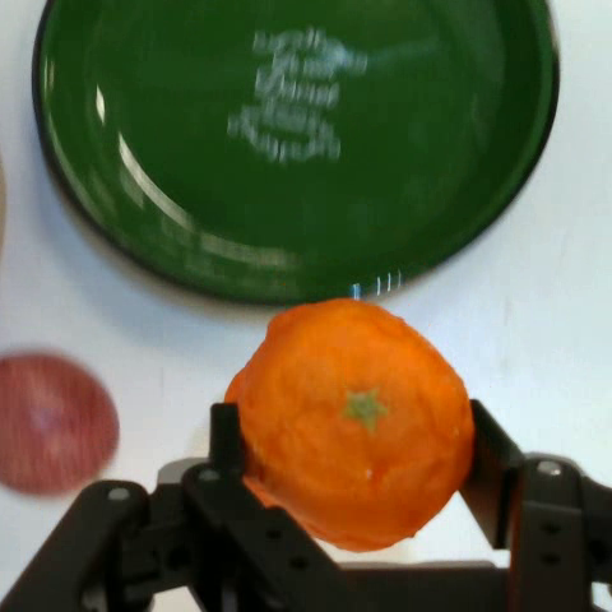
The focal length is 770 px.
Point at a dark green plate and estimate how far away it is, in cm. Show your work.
Location: (270, 149)
Opposite edges: (46, 151), (539, 151)
Apparent span = 539 - 46 = 493 px
Actual span ≈ 20.7 cm
Distance from the camera = focal length · actual span / apparent span = 770 · 20.7 / 493 = 32.3 cm
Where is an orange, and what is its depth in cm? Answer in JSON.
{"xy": [355, 408], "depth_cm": 15.9}
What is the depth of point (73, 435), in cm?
29.8
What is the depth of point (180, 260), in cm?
33.7
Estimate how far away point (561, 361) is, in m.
0.333
